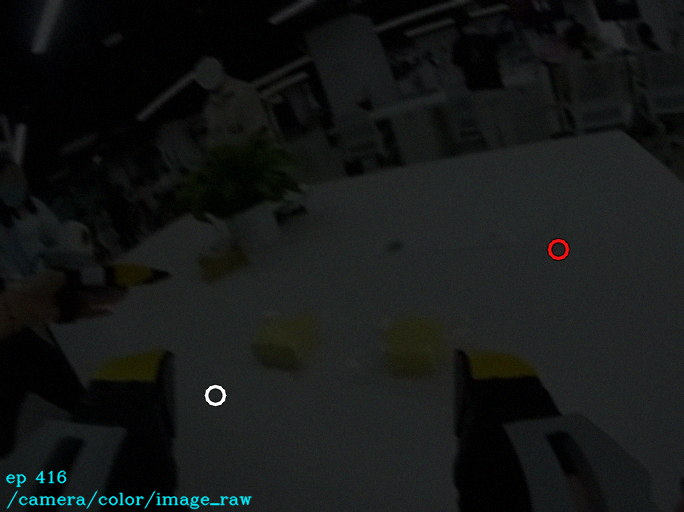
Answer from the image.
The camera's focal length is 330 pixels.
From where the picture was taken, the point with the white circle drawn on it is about 0.5 m away.
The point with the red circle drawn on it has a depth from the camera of 0.5 m.
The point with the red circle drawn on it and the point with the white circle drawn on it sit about 0.6 m from each other.
